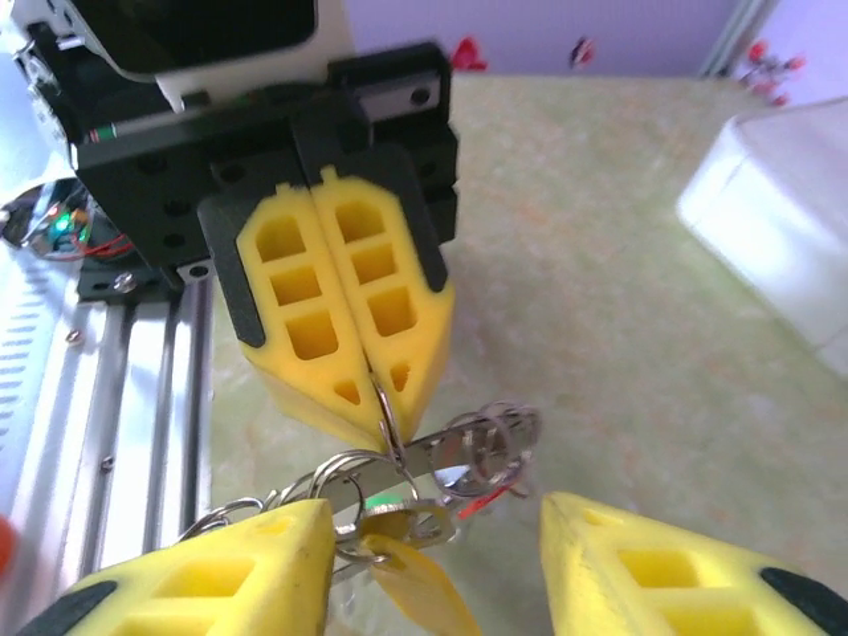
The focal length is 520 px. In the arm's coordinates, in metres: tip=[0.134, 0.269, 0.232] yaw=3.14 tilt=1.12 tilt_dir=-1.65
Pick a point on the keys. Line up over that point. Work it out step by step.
Keys: at (477, 444)
Spot straight below the gripper: (418, 563)
Gap right in the picture ~ 0.013 m
Gap up in the picture ~ 0.025 m
Picture right, in the arm's axes = (cos(yaw), sin(yaw)) = (cos(3.14), sin(3.14)) = (-1.000, 0.002)
Picture up, in the arm's axes = (-sin(yaw), cos(yaw)) = (-0.002, -1.000)
Move = gap right * picture right + gap up * picture up = 0.013 * (-1.000, 0.002) + 0.025 * (-0.002, -1.000) = (-0.013, -0.025) m
Target = tip + move = (0.134, 0.269) + (-0.013, -0.025) = (0.121, 0.244) m
Length of the move = sqrt((-0.013)**2 + (-0.025)**2) = 0.028 m
Already lined up (within 0.02 m)? 0.028 >= 0.02, so no
